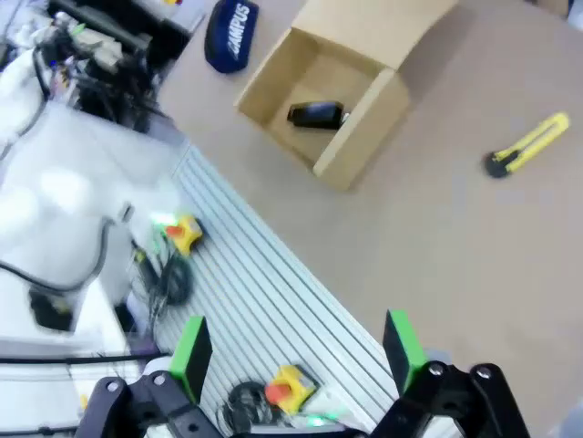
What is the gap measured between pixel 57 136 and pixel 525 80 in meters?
1.982

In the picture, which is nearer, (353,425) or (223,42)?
(353,425)

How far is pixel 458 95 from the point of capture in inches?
16.62

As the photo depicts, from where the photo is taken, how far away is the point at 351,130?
0.424 metres

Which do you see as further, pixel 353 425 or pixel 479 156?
pixel 353 425

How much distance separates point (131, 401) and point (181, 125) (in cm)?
82.0

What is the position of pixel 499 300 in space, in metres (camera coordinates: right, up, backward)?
(0.266, -0.096, -0.359)

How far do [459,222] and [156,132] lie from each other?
9.091 ft

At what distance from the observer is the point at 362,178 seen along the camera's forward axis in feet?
1.644

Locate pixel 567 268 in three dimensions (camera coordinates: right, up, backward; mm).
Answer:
(346, -54, -310)

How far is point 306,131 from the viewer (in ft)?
1.891

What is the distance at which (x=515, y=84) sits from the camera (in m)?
0.370

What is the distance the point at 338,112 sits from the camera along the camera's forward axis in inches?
19.31

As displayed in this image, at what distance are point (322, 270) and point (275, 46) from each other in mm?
394

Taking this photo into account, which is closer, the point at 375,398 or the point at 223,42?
the point at 375,398

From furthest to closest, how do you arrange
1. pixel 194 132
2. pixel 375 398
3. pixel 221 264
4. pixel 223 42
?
pixel 221 264, pixel 194 132, pixel 223 42, pixel 375 398

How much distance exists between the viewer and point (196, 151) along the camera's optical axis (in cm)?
97.5

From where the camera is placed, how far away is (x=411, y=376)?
0.356 feet

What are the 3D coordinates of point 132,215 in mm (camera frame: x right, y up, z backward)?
(-463, 29, -885)

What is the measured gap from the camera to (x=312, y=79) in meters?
0.582

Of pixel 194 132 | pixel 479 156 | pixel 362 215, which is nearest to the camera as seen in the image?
pixel 479 156

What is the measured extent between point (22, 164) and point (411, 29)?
183.3 centimetres

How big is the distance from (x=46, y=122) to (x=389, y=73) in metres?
1.809
